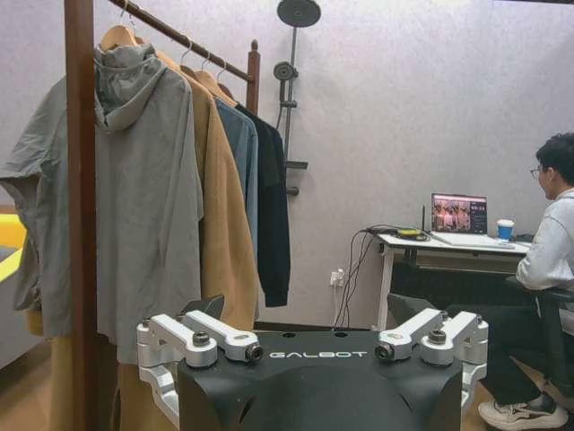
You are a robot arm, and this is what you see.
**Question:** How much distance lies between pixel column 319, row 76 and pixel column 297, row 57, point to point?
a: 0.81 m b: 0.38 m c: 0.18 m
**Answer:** c

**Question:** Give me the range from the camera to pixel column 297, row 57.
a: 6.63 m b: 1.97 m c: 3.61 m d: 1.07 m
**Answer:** b

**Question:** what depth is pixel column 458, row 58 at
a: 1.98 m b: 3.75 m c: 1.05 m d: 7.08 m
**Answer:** a

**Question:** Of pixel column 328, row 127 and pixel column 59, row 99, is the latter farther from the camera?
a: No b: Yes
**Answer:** a

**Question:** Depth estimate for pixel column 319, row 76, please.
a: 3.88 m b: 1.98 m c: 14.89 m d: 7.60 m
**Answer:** b

